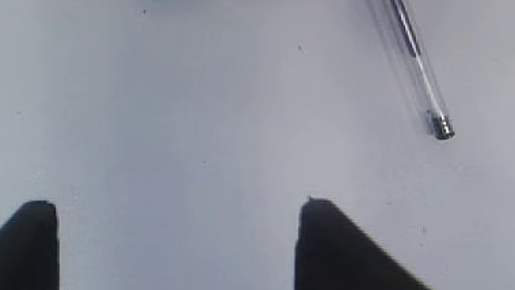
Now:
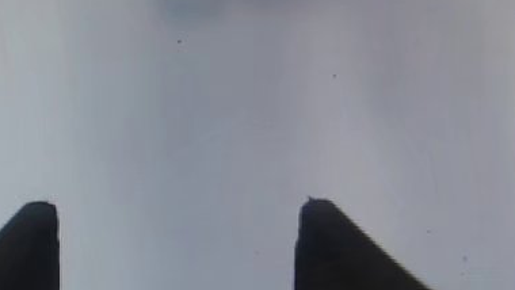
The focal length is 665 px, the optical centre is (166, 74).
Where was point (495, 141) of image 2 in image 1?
[456, 116]
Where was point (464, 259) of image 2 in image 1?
[423, 231]
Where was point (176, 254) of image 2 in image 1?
[139, 226]
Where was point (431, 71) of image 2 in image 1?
[396, 45]
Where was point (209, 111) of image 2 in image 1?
[174, 84]
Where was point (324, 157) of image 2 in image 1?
[288, 131]
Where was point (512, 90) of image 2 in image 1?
[474, 65]
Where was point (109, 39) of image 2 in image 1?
[72, 9]
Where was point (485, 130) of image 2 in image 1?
[447, 105]
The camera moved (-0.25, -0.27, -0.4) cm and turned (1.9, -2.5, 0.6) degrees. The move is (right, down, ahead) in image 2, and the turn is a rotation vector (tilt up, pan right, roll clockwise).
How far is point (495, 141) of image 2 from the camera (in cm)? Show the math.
Same point in image 1: (456, 116)
Lens distortion: small
Without the rotation = (456, 116) rotated by (-1.9, 2.5, -0.6) degrees = (493, 136)
Disparity in y = 136 − 141 = -5 px, too small to triangulate
Depth ≈ 29.7 cm
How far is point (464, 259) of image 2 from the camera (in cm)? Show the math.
Same point in image 1: (423, 231)
Lens distortion: small
Without the rotation = (423, 231) rotated by (-1.9, 2.5, -0.6) degrees = (461, 255)
Disparity in y = 255 − 259 = -4 px, too small to triangulate
Depth ≈ 29.9 cm
